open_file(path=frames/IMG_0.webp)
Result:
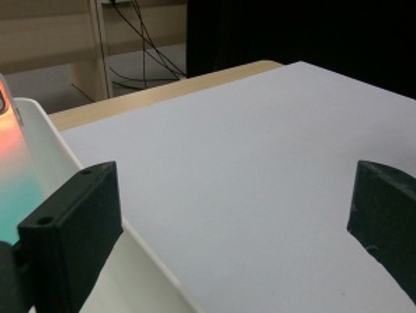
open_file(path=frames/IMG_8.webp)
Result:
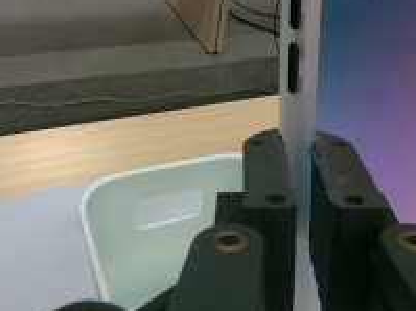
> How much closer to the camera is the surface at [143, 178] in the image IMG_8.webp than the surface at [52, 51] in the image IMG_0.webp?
1272 mm
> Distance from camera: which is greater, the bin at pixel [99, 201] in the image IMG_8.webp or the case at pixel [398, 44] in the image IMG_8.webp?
the bin
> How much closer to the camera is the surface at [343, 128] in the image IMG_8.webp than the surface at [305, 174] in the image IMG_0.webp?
193 mm
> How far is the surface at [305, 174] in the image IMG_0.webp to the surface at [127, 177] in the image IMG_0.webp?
200 mm
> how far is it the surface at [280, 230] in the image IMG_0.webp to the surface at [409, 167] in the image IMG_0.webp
217 mm
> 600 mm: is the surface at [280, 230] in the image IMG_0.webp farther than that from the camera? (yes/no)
no
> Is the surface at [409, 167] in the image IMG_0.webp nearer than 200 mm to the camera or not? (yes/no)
no
